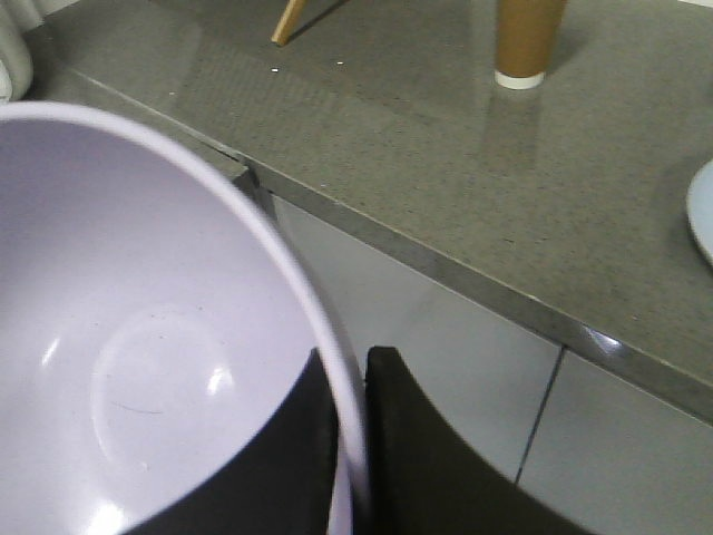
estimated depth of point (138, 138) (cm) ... 10.5
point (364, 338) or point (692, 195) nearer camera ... point (692, 195)
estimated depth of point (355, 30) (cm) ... 84.1
